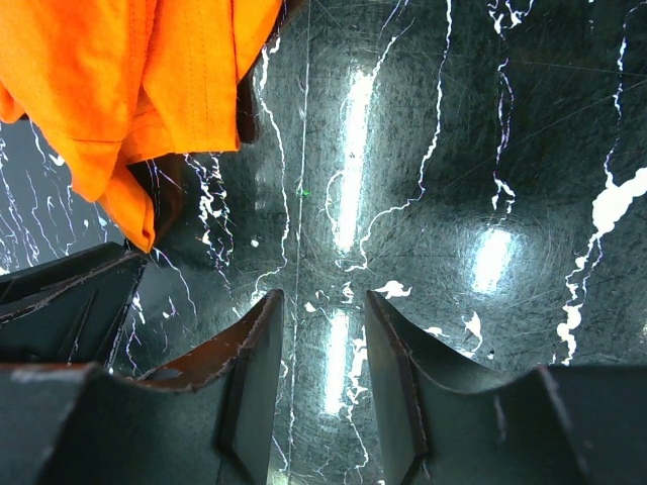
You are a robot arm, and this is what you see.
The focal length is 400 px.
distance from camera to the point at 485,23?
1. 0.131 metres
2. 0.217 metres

1. 0.131 metres

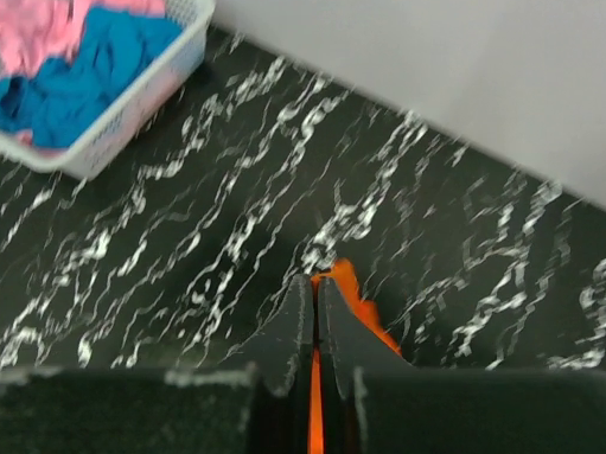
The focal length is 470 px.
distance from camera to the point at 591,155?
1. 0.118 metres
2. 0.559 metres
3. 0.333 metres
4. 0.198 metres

2. 0.559 metres

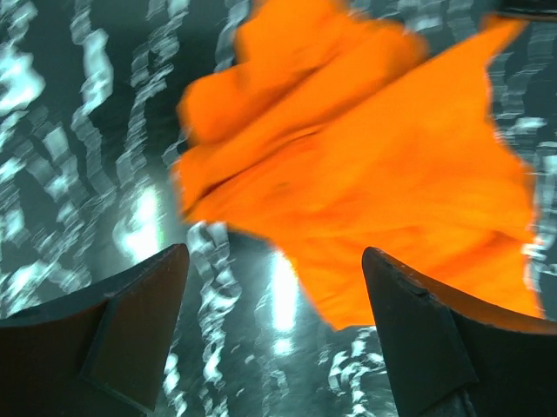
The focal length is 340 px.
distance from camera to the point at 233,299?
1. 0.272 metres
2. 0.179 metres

1. 0.272 metres

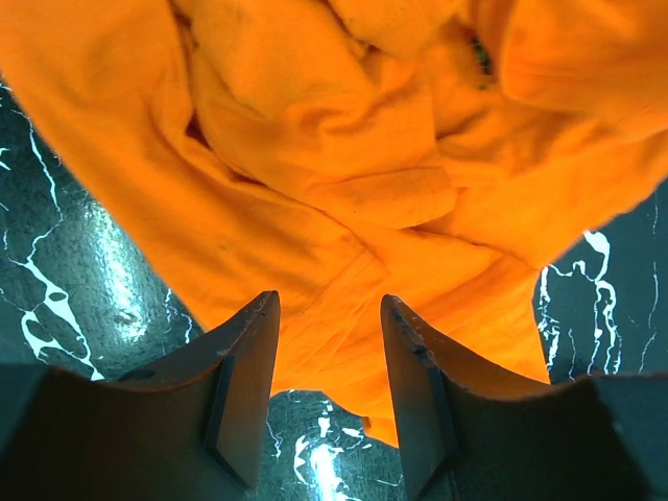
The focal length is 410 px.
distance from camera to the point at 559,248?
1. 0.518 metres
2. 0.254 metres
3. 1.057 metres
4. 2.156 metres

2. 0.254 metres

